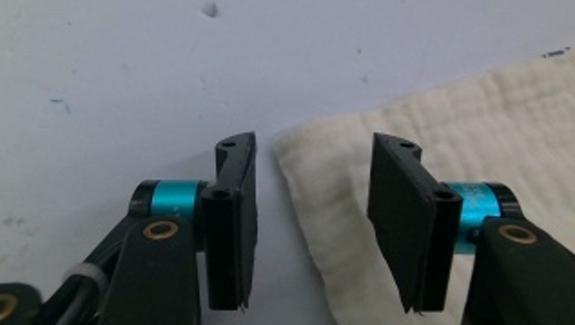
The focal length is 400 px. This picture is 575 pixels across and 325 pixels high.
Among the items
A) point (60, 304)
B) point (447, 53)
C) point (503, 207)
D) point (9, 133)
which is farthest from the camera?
point (447, 53)

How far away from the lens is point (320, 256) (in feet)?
0.358

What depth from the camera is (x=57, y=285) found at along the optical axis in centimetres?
9.4

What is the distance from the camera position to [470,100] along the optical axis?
0.143m

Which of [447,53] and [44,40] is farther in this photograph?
[447,53]

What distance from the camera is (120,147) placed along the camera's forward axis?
111 mm

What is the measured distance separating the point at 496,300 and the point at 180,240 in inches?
2.00

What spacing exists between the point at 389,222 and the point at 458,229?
0.059ft

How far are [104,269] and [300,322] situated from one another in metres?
0.055

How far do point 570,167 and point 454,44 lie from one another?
6.0 cm

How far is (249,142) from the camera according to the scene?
92 millimetres

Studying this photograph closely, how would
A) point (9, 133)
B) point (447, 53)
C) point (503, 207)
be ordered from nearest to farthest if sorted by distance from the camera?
point (503, 207), point (9, 133), point (447, 53)

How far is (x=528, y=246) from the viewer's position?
0.066 metres

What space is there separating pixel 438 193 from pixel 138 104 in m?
0.088

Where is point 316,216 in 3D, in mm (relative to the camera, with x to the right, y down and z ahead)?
(8, 15, 114)

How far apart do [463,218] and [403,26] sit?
3.93 inches

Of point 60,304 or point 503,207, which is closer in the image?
point 60,304

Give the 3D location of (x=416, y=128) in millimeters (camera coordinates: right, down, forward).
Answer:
(43, -12, 134)

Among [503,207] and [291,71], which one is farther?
[291,71]

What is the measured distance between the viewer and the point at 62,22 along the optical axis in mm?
124

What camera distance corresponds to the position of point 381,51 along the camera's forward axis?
0.145 metres

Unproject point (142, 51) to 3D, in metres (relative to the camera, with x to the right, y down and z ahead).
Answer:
(-0.047, -0.036, 0.125)

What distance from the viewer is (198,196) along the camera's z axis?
0.078m
